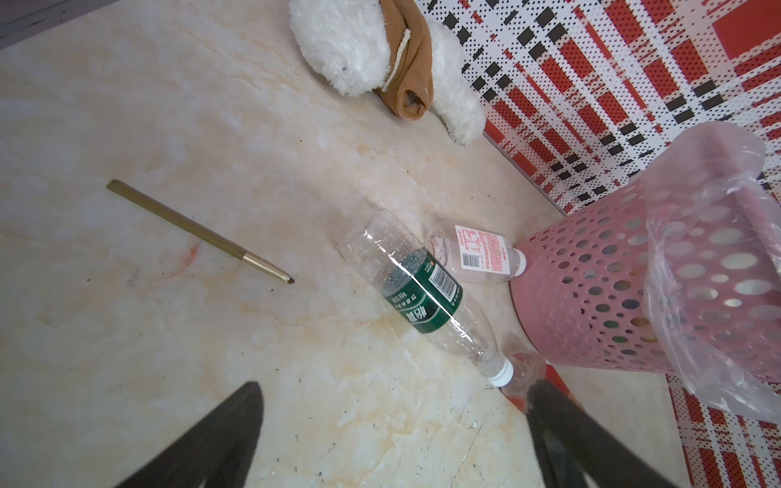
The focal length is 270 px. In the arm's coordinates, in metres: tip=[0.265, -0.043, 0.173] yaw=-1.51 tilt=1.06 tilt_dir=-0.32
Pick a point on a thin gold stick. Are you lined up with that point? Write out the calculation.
Thin gold stick: pixel (118, 187)
Going straight down, the gripper lands at: (281, 393)
Gap right in the picture ~ -0.140 m
Gap up in the picture ~ 0.126 m
Picture right, in the arm's axes = (cos(yaw), sin(yaw)) = (cos(-1.51), sin(-1.51)) = (0.061, -0.998)
Picture up, in the arm's axes = (-sin(yaw), cos(yaw)) = (0.998, 0.061)
Move = gap right * picture right + gap up * picture up = -0.140 * (0.061, -0.998) + 0.126 * (0.998, 0.061) = (0.117, 0.147) m
New position = tip + move = (0.265, -0.043) + (0.117, 0.147) = (0.382, 0.104) m
Length of the move = sqrt(0.117**2 + 0.147**2) = 0.188 m
Lined up (within 0.02 m)? 0.188 >= 0.02, so no
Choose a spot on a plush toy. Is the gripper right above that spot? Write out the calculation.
Plush toy: pixel (372, 44)
Going straight down, the gripper lands at: (281, 393)
Gap right in the picture ~ 0.016 m
Gap up in the picture ~ 0.311 m
Picture right, in the arm's axes = (cos(yaw), sin(yaw)) = (cos(-1.51), sin(-1.51)) = (0.061, -0.998)
Picture up, in the arm's axes = (-sin(yaw), cos(yaw)) = (0.998, 0.061)
Move = gap right * picture right + gap up * picture up = 0.016 * (0.061, -0.998) + 0.311 * (0.998, 0.061) = (0.311, 0.003) m
New position = tip + move = (0.265, -0.043) + (0.311, 0.003) = (0.576, -0.040) m
Length of the move = sqrt(0.311**2 + 0.003**2) = 0.311 m
Lined up (within 0.02 m)? 0.311 >= 0.02, so no
